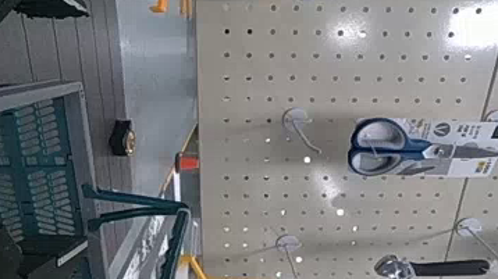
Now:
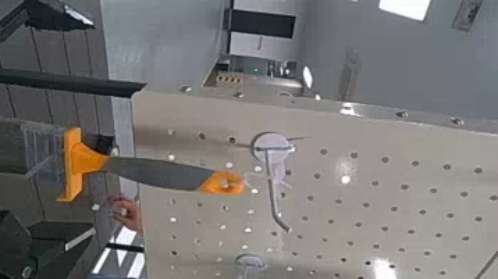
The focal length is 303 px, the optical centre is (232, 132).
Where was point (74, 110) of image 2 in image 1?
[98, 84]
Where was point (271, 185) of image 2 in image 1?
out of view
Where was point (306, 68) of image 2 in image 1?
hidden
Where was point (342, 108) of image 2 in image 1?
out of view
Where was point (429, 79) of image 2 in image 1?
hidden
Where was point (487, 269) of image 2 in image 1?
[492, 90]
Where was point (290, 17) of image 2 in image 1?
hidden
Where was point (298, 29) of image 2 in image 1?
hidden
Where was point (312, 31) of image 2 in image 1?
hidden
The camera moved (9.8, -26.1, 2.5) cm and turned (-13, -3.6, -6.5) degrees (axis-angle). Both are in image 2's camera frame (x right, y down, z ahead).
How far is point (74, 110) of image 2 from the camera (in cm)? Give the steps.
Match in image 1: (98, 84)
Lens distortion: small
With the camera's turn undone = (98, 84) rotated by (13, 3.6, 6.5) degrees = (122, -3)
Disparity in y = -3 - 110 = -113 px
Pixels from centre = -3 - 132 = -135 px
Depth = (focal length × move down - pixels from centre × move ahead) / disparity = (303 × (-26.1) - (-135) × 2.5) / (-113) = (-7908.3 - (-337.5)) / (-113) = -7570.8 / (-113) = 67.0 cm
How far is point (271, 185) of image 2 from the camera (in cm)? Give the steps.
Match in image 1: out of view, so can't triangulate
Depth ≈ 23.6 cm
